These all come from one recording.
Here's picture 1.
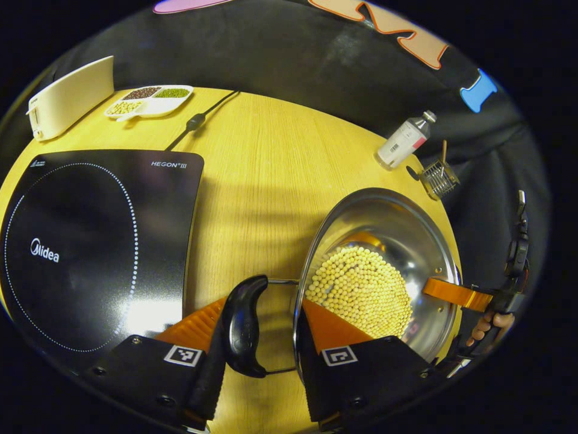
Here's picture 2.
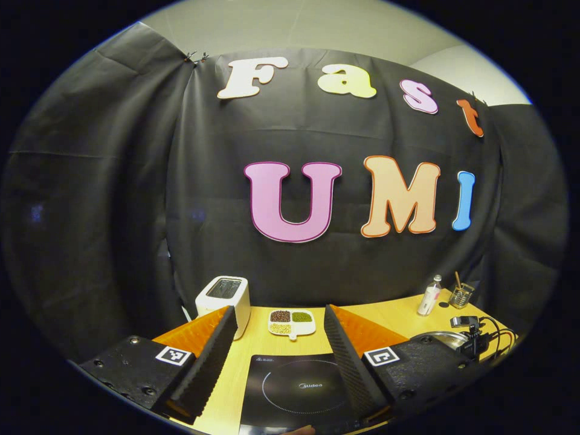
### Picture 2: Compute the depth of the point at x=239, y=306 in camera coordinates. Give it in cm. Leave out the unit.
47.0

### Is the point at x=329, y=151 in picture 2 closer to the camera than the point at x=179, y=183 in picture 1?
No.

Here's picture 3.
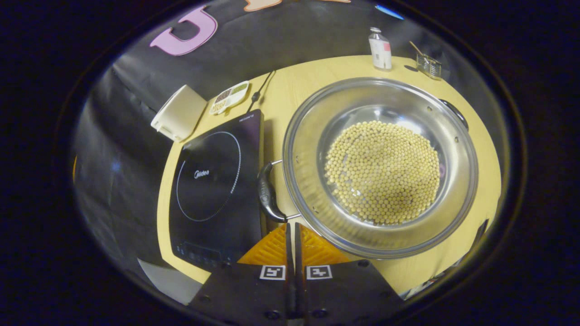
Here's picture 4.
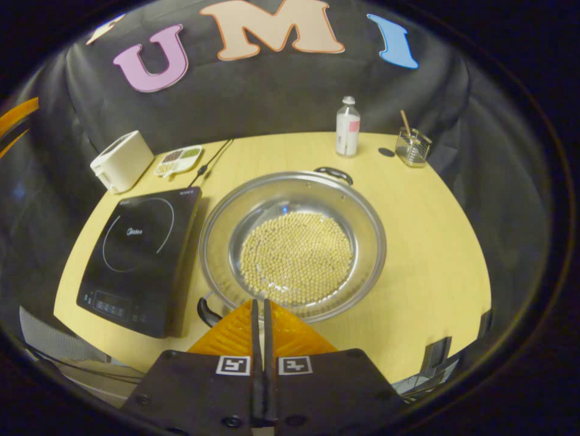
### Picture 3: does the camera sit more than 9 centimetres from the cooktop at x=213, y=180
Yes.

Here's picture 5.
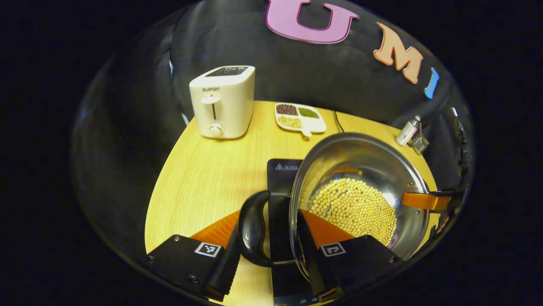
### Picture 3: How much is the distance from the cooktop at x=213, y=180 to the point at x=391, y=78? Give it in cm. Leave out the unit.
52.3

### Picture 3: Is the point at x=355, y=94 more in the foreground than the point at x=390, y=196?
No.

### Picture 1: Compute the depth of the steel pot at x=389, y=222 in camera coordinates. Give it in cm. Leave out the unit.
21.9

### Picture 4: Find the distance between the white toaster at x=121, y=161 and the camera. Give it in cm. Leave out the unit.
41.7

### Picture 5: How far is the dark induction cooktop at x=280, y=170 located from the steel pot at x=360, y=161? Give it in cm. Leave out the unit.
14.9

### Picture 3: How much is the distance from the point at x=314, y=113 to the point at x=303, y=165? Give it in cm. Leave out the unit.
8.8

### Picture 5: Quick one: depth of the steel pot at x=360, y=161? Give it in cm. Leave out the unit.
20.7

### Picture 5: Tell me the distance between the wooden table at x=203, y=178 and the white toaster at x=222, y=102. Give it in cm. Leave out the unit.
16.8

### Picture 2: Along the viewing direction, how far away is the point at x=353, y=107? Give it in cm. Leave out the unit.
54.9

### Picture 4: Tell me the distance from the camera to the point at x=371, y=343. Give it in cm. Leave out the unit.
21.4

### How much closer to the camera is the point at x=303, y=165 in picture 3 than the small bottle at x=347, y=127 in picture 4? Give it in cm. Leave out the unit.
24.8

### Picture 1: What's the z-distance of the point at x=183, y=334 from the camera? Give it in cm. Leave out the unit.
7.5

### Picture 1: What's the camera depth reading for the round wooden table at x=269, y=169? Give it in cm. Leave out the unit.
24.6

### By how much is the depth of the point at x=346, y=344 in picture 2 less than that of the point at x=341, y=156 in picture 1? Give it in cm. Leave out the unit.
24.5

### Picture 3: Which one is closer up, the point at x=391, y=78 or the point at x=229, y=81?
point at x=391, y=78

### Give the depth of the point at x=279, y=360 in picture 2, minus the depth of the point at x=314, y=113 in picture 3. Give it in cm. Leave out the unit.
13.9

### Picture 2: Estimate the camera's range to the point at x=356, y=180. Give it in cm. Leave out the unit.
57.7

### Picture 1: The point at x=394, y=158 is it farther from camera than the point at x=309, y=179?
Yes.

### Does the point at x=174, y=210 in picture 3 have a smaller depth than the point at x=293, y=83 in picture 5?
Yes.

